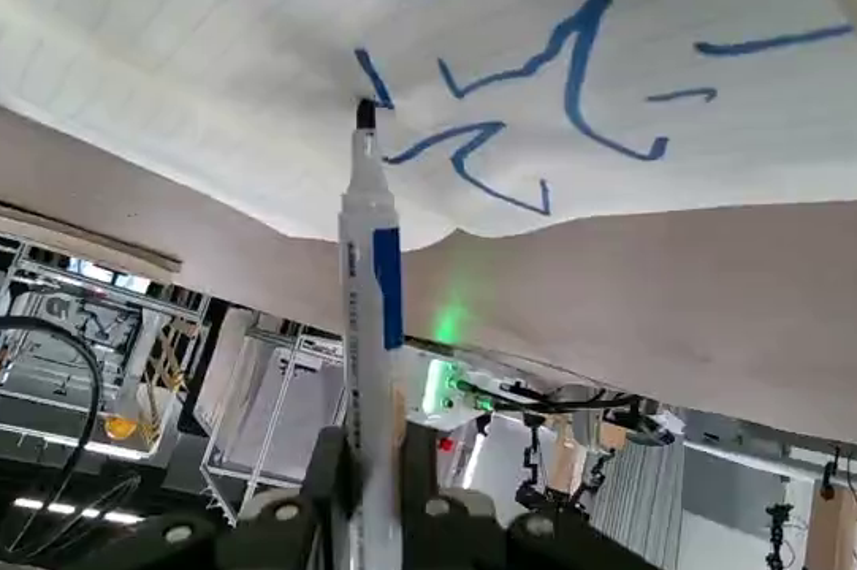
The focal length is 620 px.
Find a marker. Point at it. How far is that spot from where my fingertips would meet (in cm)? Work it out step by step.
Where the fingertips would meet: pixel (381, 452), depth ≈ 15.6 cm
Marker: pixel (369, 222), depth ≈ 12.6 cm
Forward = object depth - fingertip depth = 12.6 - 15.6 = -3.0 cm
Right of the fingertips ≈ -0.1 cm
Down from the fingertips ≈ -5.8 cm
Distance = √(forward² + right² + down²) = √((-3.0)² + (-0.1)² + (-5.8)²) = 6.5 cm
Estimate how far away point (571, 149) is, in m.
0.141
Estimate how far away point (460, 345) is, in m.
0.804
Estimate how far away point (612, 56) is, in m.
0.104
